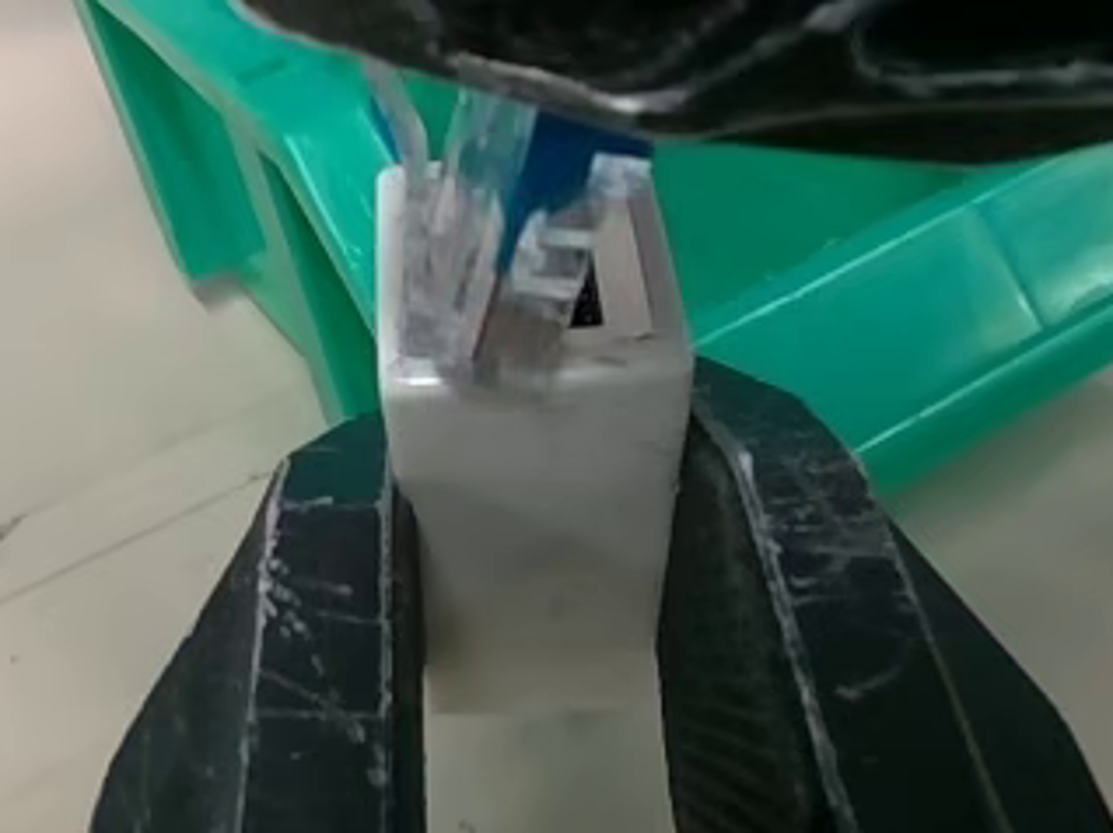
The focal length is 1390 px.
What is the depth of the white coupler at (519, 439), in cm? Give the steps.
Real size ≈ 1.7 cm
Opposite edges: (390, 439), (684, 439)
Size in pixels = 684 - 390 = 294 px
Depth = focal length · real size / size in pixels = 1390 · 1.7 / 294 = 8.0 cm
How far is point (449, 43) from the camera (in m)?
0.064
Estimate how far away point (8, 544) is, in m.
0.224
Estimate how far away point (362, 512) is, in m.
0.074
